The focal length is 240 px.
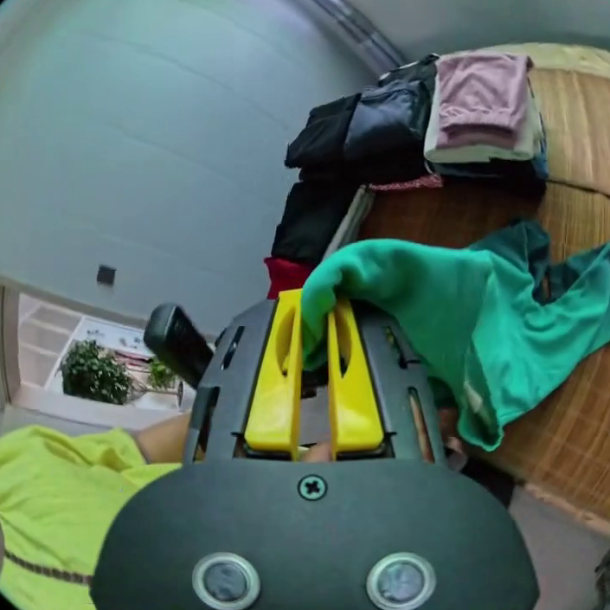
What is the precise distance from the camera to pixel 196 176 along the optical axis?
1.16 metres

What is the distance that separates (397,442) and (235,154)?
1.55m

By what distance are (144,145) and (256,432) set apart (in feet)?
4.89

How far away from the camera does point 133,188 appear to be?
1.00 meters

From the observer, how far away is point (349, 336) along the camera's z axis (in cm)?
9.0

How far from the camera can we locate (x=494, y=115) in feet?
0.96

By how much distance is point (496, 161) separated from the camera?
37.5 centimetres

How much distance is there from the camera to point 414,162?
22.47 inches

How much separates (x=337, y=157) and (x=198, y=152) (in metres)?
0.88

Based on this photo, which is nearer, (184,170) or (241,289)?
(184,170)

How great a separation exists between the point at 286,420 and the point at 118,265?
4.756ft

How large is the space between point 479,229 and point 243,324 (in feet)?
2.24

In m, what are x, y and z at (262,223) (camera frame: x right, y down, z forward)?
(-0.272, -0.513, 1.471)

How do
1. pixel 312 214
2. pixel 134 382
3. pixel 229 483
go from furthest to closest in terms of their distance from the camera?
pixel 134 382 > pixel 312 214 > pixel 229 483

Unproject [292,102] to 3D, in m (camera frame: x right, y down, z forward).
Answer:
(-0.106, -1.322, 1.260)

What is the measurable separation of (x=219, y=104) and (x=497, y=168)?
141.9 centimetres

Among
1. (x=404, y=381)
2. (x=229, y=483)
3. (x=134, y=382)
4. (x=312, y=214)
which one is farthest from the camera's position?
(x=134, y=382)

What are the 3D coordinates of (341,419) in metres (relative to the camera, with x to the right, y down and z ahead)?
(0.010, 0.033, 0.064)

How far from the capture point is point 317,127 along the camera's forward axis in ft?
2.52

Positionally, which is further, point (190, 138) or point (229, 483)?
point (190, 138)

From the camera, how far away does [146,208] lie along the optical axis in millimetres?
1075

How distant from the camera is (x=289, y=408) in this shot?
0.223 feet

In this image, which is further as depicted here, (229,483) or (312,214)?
(312,214)
